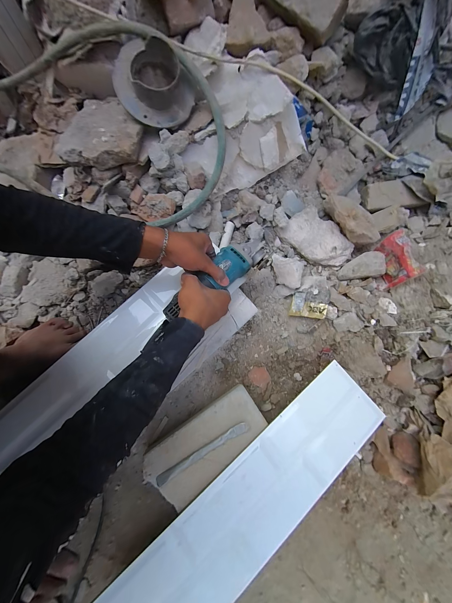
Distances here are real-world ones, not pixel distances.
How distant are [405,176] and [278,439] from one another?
656 mm

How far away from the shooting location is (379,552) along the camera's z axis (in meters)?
0.42

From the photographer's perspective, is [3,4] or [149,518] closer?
[149,518]

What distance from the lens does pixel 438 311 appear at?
42.9 centimetres

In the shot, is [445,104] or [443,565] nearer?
[443,565]

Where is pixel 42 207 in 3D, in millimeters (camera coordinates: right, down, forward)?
(-255, -131, 299)

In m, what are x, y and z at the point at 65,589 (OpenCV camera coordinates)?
(-0.292, 0.524, 0.393)

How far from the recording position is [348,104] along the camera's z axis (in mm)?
527

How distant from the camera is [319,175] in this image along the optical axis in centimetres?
55.3

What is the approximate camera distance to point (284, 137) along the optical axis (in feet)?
1.57

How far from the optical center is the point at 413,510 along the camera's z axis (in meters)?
0.44

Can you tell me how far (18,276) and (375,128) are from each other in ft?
3.19

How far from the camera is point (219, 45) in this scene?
47.0 cm

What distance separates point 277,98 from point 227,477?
74.6cm

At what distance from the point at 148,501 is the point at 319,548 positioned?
35.4 centimetres

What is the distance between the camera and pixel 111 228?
0.32 metres

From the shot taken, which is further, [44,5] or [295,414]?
[44,5]

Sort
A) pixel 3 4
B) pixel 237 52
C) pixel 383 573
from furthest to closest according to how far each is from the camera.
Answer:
pixel 3 4
pixel 237 52
pixel 383 573

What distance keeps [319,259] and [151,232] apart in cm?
38.3

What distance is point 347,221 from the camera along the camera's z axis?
462 millimetres

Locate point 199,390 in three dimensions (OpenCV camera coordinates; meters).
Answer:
(-0.064, 0.212, 0.516)

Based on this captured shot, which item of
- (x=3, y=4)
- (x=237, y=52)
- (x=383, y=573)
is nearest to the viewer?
(x=383, y=573)

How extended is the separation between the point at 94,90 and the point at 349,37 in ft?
2.12
